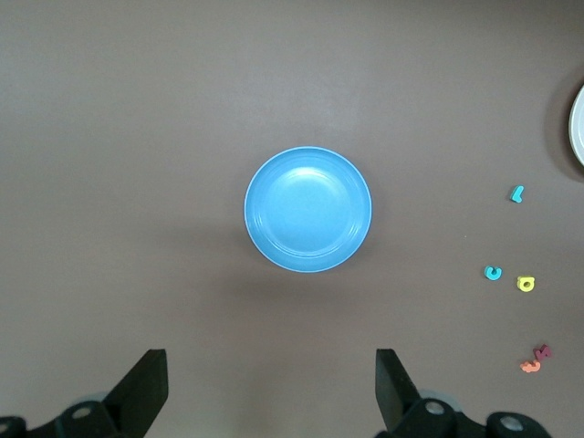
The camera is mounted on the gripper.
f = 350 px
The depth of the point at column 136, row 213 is 23 inches.
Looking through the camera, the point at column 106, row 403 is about 5 inches away.
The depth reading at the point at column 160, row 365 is 6 inches.
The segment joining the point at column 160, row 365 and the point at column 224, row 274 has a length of 18 inches.
